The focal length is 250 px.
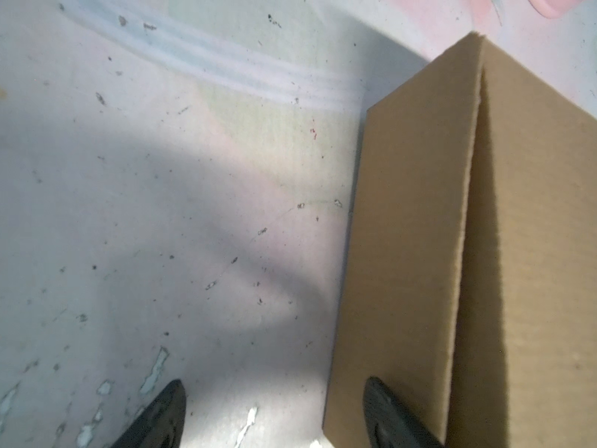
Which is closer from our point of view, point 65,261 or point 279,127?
point 65,261

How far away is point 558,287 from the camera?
0.325 ft

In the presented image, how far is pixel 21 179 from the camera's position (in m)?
0.076

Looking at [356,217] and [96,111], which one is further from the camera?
[356,217]

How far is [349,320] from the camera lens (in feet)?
0.381

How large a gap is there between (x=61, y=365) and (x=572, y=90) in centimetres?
39.6

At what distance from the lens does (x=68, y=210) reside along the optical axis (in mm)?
81

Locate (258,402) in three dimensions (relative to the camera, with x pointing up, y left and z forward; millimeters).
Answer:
(-73, 18, 104)

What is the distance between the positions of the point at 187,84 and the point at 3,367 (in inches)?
4.49

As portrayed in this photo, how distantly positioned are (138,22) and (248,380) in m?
0.142

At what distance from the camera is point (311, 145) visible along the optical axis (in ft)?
0.420

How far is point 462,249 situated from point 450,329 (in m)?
0.024

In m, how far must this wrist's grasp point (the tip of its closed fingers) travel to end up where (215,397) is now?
0.026

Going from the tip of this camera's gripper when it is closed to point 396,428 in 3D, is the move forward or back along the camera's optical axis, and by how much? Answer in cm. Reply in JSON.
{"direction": "back", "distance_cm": 2.1}

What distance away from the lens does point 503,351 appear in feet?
0.259

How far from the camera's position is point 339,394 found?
11.1cm

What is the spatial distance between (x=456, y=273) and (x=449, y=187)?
0.027 metres

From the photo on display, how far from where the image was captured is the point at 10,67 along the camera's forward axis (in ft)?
0.256

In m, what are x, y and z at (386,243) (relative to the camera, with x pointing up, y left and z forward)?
(-0.008, -0.035, 0.108)

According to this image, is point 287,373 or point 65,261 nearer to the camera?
point 65,261

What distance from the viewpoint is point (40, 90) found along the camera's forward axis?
0.266ft

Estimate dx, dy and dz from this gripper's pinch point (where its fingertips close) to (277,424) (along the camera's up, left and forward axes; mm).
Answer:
(-26, -1, 18)

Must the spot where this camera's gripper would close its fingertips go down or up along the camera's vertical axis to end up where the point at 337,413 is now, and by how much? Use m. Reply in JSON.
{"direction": "down", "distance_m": 0.021}

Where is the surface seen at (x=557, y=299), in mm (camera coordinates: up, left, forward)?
(-26, -92, 98)

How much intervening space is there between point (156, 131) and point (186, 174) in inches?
0.74
